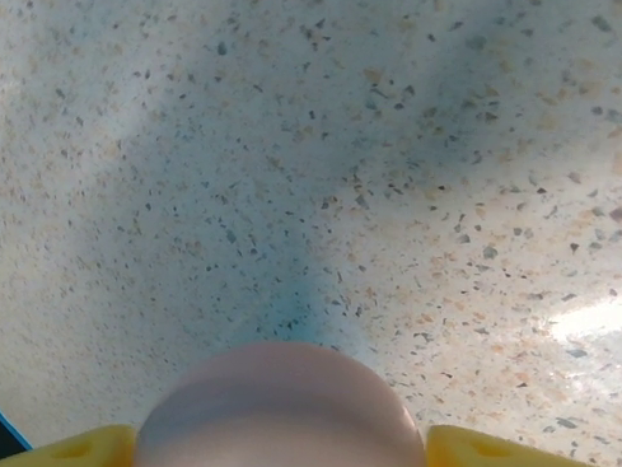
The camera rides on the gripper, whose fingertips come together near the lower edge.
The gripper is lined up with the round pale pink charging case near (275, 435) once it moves 0.1 centimeters to the left and 1.5 centimeters up.
